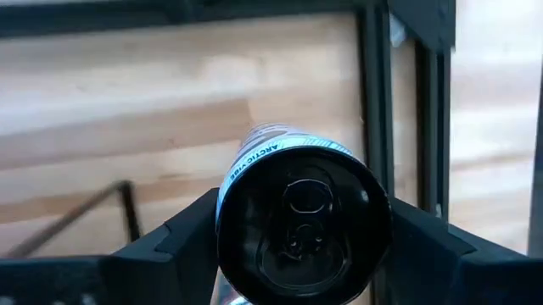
Please report the distance between the lens and the surface at [209, 257]. (in cm)

8.1cm

How do the surface at [516, 25] and the surface at [56, 68] compare, which is closer to the camera?

the surface at [56, 68]

quick q: the surface at [497, 168] under 62cm from the cam?

yes

How far is the surface at [161, 36] from where the picture was taken? (in cm)

21.8cm

Roughly how far is the surface at [161, 36] from the surface at [209, 257] in the actual scene? (in cm)

19.8cm

Find the distance between the surface at [151, 46] and the camera. (in cm)

21.8cm

how far apart the surface at [151, 46] and the surface at [516, 25]
(in cm)

32.8cm

